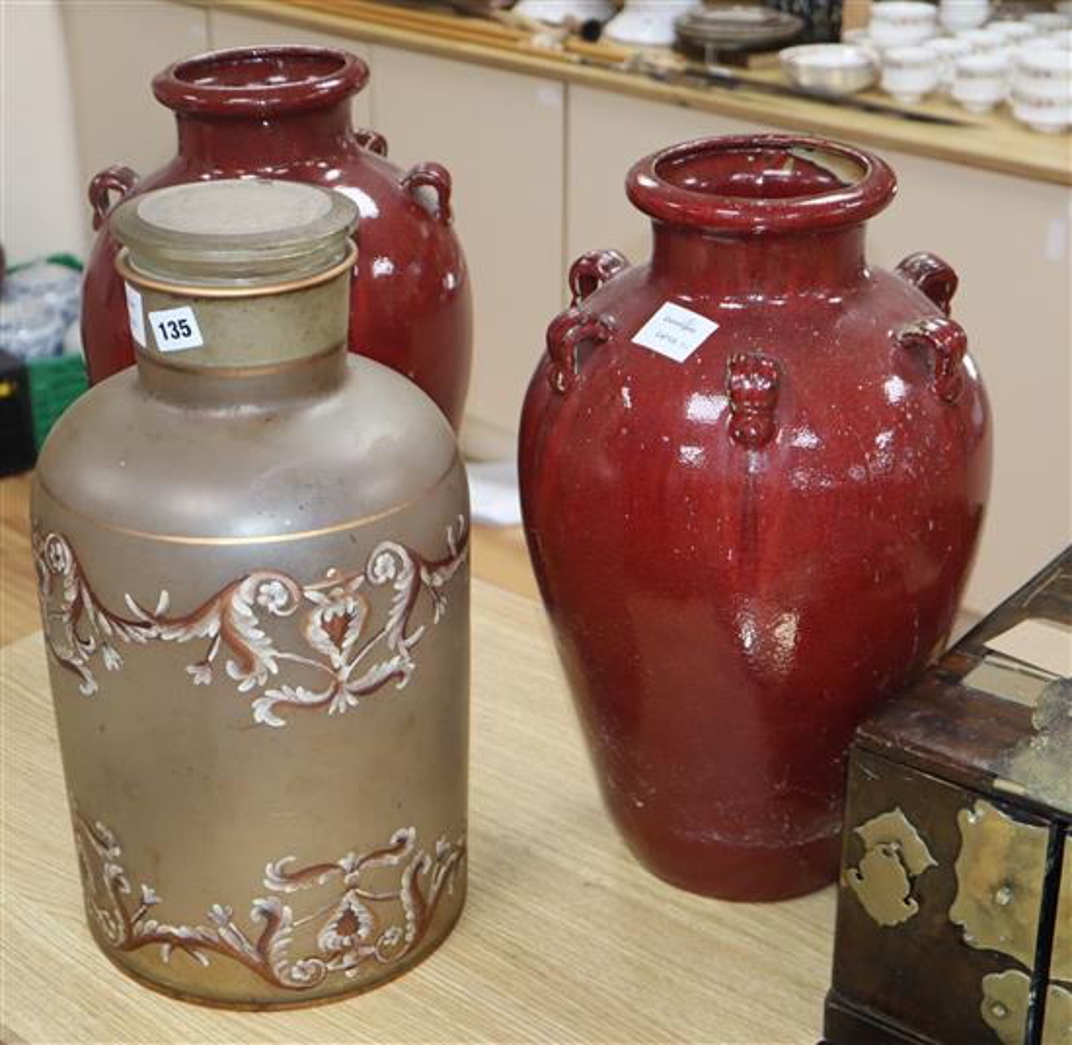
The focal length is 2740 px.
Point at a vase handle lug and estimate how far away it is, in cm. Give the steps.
Location: (751, 398)
Edges: (751, 353), (753, 449)
Size in the image = √((753 − 751)² + (449 − 353)²) = 96 px
Physical size ≈ 5.6 cm
Distance from the camera = focal length × physical size / size in the image = 2740 × 5.6 / 96 = 159.8 cm
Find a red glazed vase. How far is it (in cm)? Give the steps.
Location: (749, 503)
Edges: (720, 895), (778, 135)
Size in the image = √((778 − 720)² + (895 − 135)²) = 762 px
Physical size ≈ 46.5 cm
Distance from the camera = focal length × physical size / size in the image = 2740 × 46.5 / 762 = 167.2 cm
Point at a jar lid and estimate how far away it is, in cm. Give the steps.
Location: (234, 232)
Edges: (115, 236), (353, 227)
Size in the image = √((353 − 115)² + (236 − 227)²) = 238 px
Physical size ≈ 13.7 cm
Distance from the camera = focal length × physical size / size in the image = 2740 × 13.7 / 238 = 157.7 cm
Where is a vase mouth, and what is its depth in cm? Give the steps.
Location: (761, 184)
Edges: (626, 186), (895, 184)
Size in the image = √((895 − 626)² + (186 − 184)²) = 269 px
Physical size ≈ 16.9 cm
Distance from the camera = focal length × physical size / size in the image = 2740 × 16.9 / 269 = 172.1 cm
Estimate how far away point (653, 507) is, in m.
1.648
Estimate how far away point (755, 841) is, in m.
1.780
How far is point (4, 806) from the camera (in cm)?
192.7
